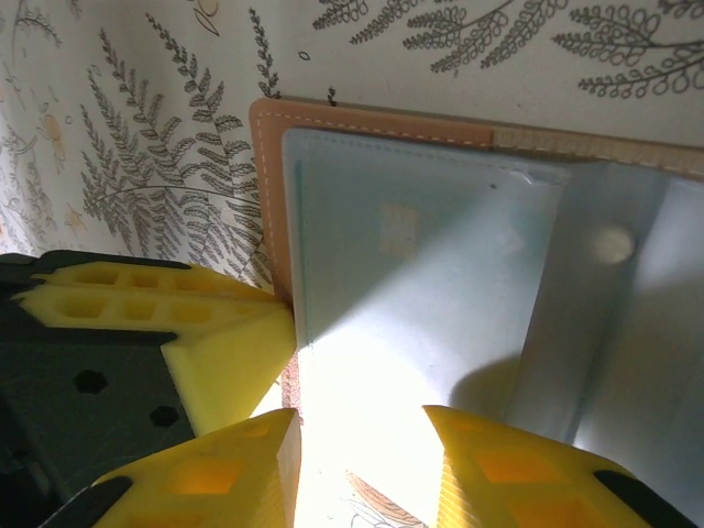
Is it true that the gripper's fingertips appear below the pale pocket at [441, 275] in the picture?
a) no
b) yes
b)
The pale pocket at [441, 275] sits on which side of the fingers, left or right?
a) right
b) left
a)
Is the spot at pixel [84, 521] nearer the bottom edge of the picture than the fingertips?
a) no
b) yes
b)
